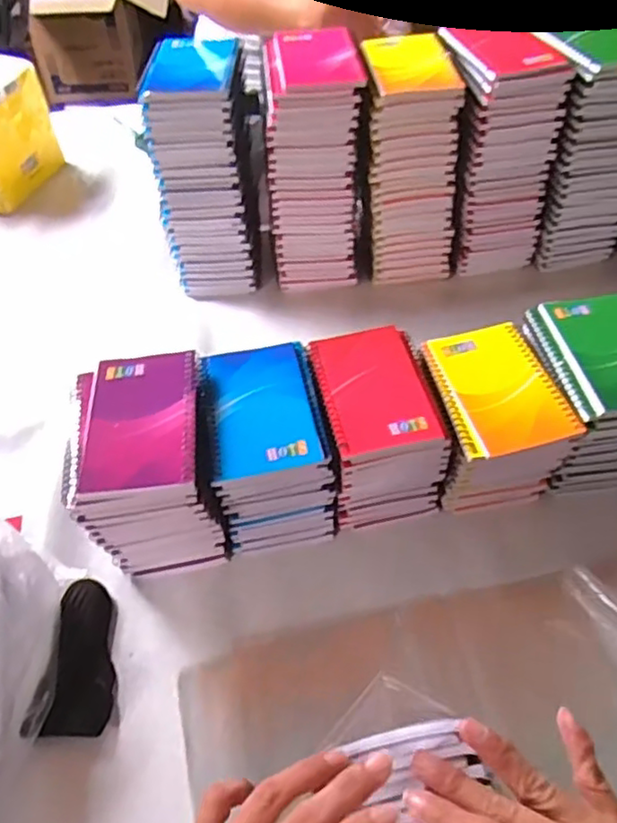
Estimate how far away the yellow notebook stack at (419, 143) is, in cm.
74.4
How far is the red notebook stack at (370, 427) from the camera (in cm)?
57.4
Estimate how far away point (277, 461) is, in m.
0.512
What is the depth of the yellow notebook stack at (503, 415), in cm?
57.3
